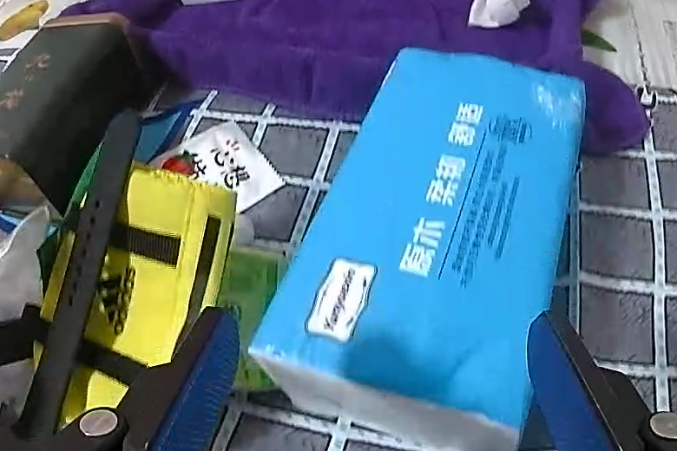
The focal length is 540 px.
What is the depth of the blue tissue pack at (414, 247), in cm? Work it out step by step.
Physical span ≈ 8.5 cm
Edges: (307, 232), (557, 269)
Span in pixels = sqrt((557 - 307)^2 + (269 - 232)^2) = 253 px
Distance = focal length * physical span / span in pixels = 540 * 8.5 / 253 = 18.1 cm
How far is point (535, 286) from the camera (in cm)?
15.9
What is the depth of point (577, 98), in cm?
21.3
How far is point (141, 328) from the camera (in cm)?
16.9
